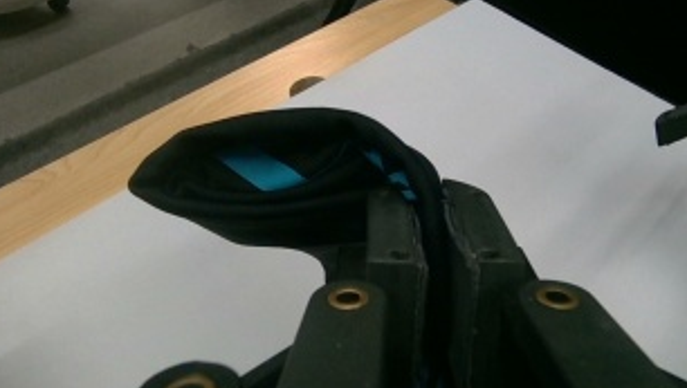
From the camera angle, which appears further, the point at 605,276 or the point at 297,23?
the point at 297,23

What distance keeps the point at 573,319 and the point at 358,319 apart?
0.097ft

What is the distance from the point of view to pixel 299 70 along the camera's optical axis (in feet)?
1.815

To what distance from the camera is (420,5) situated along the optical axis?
0.634 meters

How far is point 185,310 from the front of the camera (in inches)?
14.12

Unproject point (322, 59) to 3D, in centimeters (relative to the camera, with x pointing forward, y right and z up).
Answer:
(56.6, -2.4, 15.6)

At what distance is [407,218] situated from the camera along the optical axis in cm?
9.4

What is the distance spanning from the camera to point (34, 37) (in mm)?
1610

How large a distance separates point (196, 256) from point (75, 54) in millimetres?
1449

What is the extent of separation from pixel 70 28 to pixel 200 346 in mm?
1651

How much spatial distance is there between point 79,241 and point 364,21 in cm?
40.7

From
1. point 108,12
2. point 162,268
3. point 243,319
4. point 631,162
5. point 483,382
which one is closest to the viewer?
point 483,382

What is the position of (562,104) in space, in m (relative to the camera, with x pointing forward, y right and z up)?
(0.484, 0.224, 0.092)

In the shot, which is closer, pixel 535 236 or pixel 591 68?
pixel 535 236

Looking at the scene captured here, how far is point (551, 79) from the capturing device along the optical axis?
507 millimetres

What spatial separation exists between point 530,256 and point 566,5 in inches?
43.99

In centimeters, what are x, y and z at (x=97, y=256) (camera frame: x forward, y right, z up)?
(38.8, -18.9, -4.9)

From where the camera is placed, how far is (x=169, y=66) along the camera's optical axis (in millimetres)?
1515

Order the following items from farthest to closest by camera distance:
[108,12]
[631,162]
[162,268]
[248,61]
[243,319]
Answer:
[108,12], [248,61], [631,162], [162,268], [243,319]

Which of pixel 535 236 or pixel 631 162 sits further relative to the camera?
pixel 631 162

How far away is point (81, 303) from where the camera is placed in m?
0.364

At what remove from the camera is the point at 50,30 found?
5.358 feet

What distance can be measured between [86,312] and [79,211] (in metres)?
0.115
